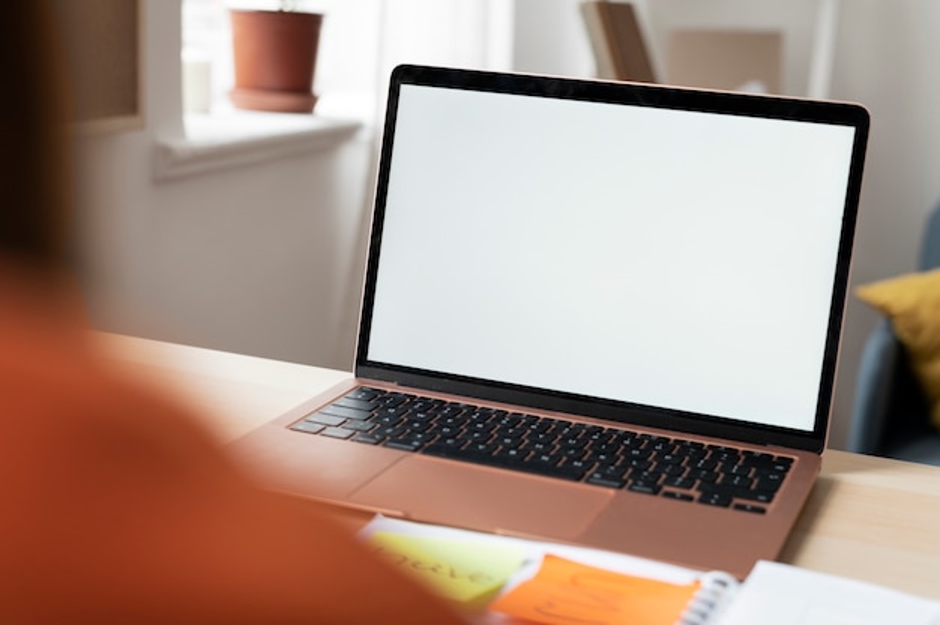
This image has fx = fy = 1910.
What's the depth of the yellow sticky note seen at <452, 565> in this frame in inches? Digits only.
36.4

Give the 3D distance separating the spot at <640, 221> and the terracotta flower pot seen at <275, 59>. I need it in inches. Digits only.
51.6

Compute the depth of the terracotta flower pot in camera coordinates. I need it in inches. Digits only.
94.2

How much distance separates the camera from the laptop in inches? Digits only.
45.8

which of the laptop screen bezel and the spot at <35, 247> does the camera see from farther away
laptop screen bezel

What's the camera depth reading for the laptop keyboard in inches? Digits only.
42.7

